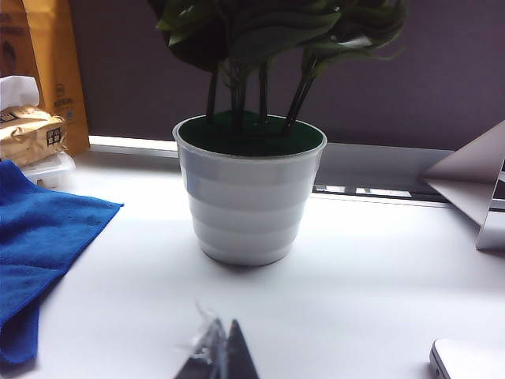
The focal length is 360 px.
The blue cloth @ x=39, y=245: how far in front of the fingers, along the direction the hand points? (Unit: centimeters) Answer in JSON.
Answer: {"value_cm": 24.3}
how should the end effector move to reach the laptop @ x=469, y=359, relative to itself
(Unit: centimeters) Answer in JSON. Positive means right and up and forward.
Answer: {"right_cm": 16.4, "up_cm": -16.0, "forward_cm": 10.9}
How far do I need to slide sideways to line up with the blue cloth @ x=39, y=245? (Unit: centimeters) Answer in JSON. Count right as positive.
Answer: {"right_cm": -22.9}
